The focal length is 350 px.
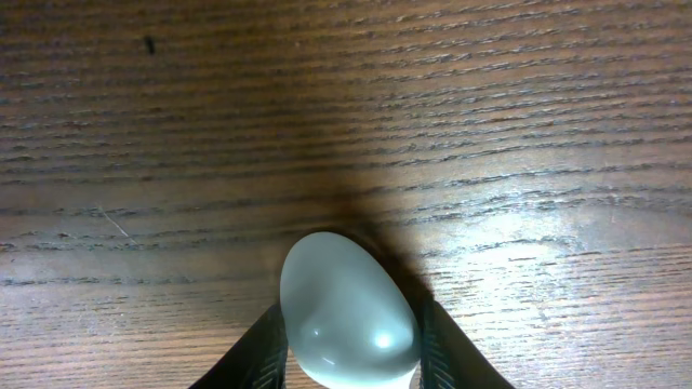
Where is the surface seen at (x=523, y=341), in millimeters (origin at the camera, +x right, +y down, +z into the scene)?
(52, 43, 100)

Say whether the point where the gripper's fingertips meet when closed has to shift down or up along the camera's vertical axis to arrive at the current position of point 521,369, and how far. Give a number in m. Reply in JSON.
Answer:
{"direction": "down", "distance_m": 0.018}

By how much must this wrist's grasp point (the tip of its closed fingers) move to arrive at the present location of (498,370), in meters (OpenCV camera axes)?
(0.047, 0.018, 0.009)

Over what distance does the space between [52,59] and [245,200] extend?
48 millimetres

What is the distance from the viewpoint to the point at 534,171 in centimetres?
8.1

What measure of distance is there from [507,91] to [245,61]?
55mm

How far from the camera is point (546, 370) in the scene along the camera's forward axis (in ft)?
0.343

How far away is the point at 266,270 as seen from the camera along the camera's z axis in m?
0.090

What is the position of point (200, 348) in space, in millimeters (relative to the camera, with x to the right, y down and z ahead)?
(-41, 45, 100)

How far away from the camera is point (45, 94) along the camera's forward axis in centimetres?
7.4

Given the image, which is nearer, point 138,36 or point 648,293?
point 138,36

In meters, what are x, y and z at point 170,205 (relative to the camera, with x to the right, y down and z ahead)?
(-0.041, 0.003, 0.083)

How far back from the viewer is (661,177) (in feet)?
0.269

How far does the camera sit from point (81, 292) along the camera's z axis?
0.092 metres

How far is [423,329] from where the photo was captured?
0.084 metres

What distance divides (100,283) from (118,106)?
0.158 feet

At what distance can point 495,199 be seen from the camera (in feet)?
0.274

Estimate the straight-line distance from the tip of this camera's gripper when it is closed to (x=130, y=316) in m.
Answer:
0.058

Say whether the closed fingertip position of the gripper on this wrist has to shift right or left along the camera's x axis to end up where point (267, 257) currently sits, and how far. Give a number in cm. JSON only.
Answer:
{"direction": "left", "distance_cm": 1.9}

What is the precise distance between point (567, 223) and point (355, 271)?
0.054m

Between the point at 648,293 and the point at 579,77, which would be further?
the point at 648,293

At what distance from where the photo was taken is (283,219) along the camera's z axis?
85 millimetres

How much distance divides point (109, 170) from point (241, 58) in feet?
0.133

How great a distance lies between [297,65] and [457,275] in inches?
2.55
